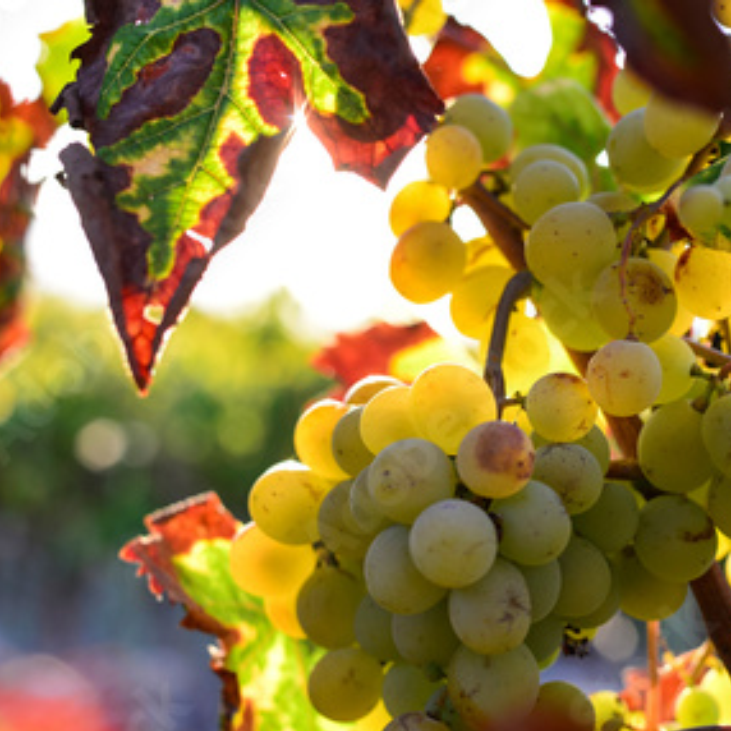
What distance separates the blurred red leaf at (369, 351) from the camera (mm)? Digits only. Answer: 441
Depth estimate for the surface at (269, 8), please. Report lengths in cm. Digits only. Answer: 33.5
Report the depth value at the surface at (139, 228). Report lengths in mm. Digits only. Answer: 327
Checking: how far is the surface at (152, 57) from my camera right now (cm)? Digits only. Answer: 32.9
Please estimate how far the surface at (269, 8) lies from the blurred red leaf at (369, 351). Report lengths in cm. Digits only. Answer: 12.3
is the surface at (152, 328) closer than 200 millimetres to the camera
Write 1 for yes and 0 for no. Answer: 0
